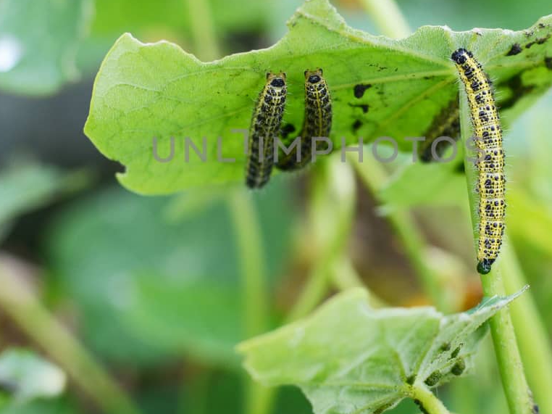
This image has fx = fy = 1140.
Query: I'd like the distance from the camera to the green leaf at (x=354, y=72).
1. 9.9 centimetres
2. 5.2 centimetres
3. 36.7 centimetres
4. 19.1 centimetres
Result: 4
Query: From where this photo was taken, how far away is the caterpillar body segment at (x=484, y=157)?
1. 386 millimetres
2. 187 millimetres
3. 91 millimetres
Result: 2
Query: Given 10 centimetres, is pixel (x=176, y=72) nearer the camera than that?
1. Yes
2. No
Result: 2
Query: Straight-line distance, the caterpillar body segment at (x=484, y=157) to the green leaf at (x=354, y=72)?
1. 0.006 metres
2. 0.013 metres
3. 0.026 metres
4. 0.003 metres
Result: 3
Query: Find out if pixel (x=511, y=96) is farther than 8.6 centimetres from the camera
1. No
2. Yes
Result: 2
